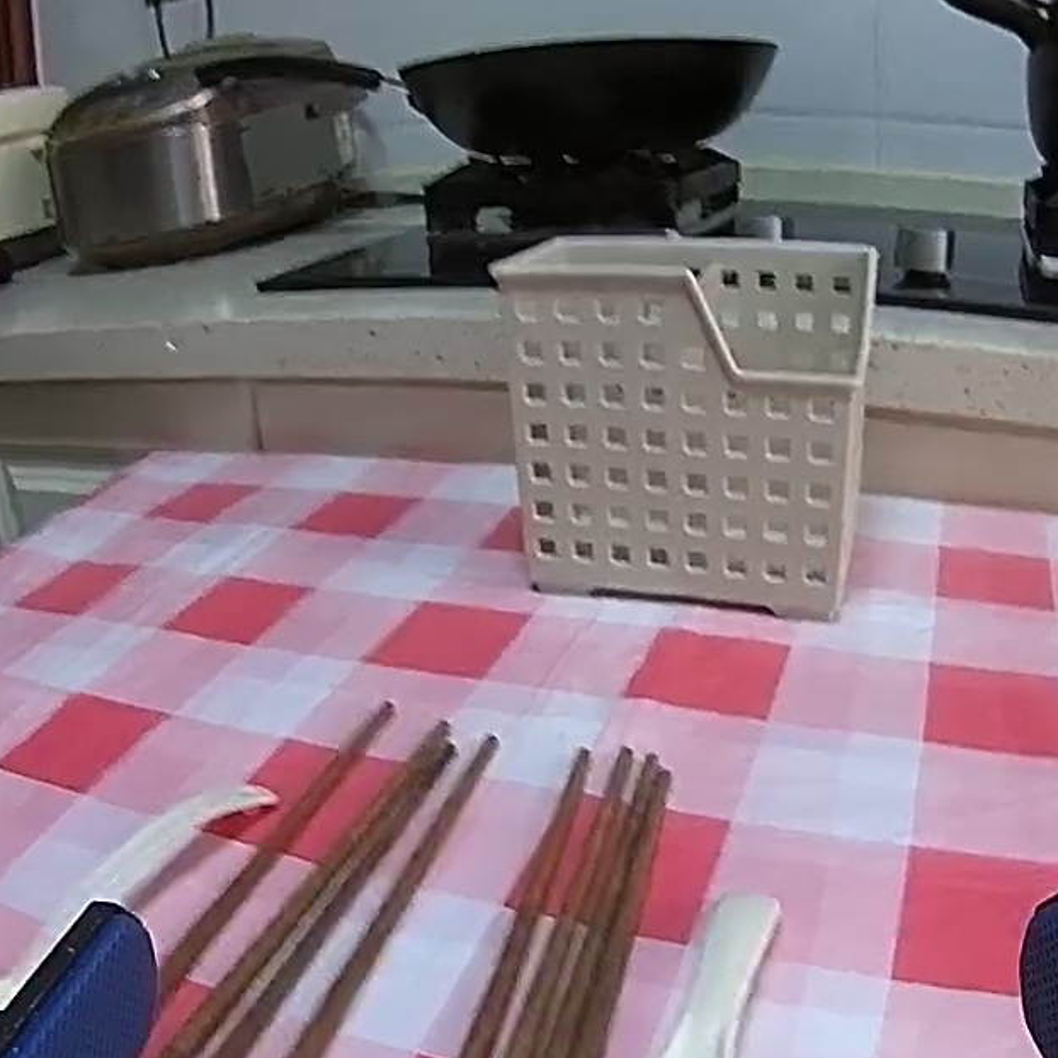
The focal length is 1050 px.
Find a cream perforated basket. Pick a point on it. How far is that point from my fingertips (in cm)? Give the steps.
Where the fingertips would meet: at (598, 912), depth ≈ 12.9 cm
Cream perforated basket: at (682, 383), depth ≈ 40.5 cm
Forward = object depth - fingertip depth = 40.5 - 12.9 = 27.6 cm
Right of the fingertips ≈ 3.5 cm
Down from the fingertips ≈ -13.0 cm
Straight-line distance = sqrt(forward^2 + right^2 + down^2) = sqrt(27.6^2 + 3.5^2 + (-13.0)^2) = 30.7 cm
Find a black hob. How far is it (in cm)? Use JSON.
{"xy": [985, 283], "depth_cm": 59.8}
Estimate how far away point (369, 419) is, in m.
0.639
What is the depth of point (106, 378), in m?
0.681
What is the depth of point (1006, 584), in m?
0.464
